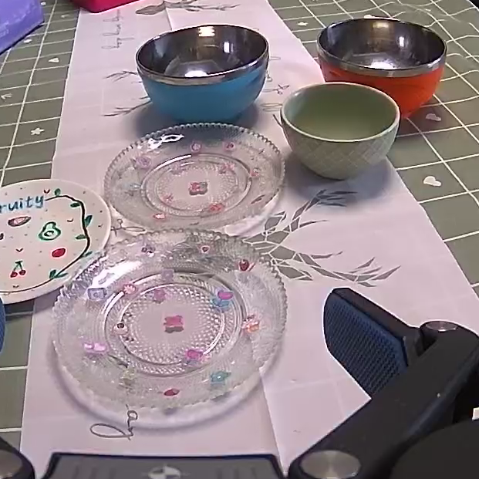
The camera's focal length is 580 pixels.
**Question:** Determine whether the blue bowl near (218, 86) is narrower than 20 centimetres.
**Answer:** Yep

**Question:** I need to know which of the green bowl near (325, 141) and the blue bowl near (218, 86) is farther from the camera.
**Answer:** That would be the blue bowl.

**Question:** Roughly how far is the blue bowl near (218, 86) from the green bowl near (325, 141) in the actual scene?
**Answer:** Roughly 12.3 centimetres in a straight line.

